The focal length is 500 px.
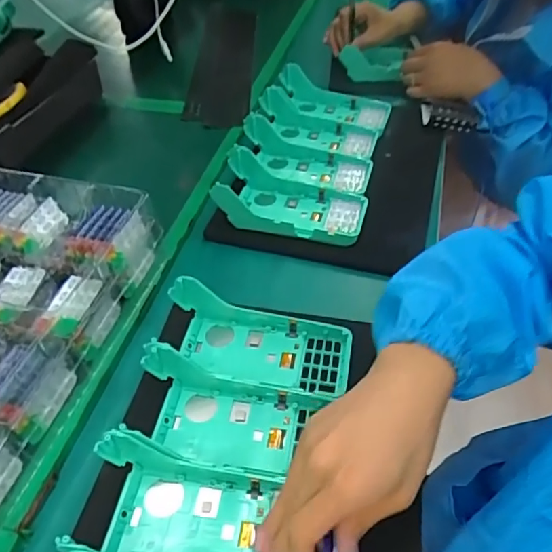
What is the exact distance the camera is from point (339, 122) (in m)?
0.730

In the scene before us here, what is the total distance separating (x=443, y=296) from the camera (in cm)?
36.3

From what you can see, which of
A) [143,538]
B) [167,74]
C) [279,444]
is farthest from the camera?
[167,74]

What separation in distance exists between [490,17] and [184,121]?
500 mm

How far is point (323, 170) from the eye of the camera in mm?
651

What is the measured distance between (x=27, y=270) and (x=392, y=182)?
0.423m

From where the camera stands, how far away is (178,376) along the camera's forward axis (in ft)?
1.431

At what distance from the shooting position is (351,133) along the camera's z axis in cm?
70.6

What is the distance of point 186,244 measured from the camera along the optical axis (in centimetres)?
57.4

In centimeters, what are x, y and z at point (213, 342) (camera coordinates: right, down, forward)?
(-5.9, 6.3, 48.2)

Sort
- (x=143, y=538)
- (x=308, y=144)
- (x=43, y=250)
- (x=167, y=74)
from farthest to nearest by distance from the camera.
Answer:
(x=167, y=74) → (x=308, y=144) → (x=43, y=250) → (x=143, y=538)

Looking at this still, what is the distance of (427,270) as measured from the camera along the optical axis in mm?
387

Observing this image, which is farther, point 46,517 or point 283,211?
point 283,211

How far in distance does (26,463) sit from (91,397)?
0.234 feet

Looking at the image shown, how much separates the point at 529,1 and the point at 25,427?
0.860m

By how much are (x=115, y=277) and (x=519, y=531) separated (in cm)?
38.1

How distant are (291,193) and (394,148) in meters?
0.166

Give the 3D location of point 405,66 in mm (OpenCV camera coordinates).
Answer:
(200, -324, 777)

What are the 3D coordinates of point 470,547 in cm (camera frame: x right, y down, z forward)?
(14.3, 20.0, 37.0)

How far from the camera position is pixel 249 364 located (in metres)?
0.455

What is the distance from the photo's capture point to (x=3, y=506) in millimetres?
375

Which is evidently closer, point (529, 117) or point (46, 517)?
point (46, 517)

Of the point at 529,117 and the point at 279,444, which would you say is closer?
the point at 279,444
